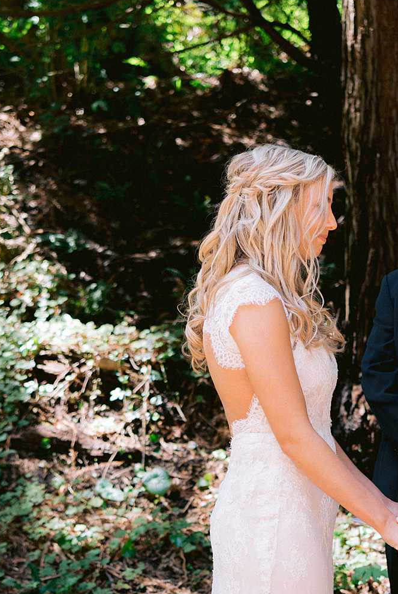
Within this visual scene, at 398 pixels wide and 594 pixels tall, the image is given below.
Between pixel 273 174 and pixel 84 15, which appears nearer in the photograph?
pixel 273 174

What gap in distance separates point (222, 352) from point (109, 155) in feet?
21.2

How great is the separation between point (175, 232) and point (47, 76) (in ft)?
5.69

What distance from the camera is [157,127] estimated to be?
975 cm

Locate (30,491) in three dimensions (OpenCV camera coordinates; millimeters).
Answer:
(-1074, 1244, 7251)

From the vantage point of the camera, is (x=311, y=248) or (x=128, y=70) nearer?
(x=311, y=248)

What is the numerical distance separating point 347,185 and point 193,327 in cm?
330

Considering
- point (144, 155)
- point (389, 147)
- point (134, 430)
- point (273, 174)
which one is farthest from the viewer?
point (144, 155)

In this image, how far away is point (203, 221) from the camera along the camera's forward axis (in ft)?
29.8

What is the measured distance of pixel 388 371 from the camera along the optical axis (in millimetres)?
4325

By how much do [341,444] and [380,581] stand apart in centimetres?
92

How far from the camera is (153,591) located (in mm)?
6485

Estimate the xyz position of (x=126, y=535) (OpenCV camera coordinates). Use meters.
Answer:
(-0.45, 1.45, 6.88)

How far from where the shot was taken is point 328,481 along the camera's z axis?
320 centimetres

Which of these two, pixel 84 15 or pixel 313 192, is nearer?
pixel 313 192

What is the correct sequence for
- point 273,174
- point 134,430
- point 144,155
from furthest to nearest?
point 144,155
point 134,430
point 273,174

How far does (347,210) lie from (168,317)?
2143mm

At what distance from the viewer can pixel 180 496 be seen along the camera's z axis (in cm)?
737

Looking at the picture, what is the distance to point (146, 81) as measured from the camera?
10.3m

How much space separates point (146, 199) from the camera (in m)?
9.31

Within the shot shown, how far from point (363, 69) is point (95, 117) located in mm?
3891

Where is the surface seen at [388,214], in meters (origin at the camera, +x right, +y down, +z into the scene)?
(1.04, -0.45, 6.30)

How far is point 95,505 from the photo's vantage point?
7.17 m
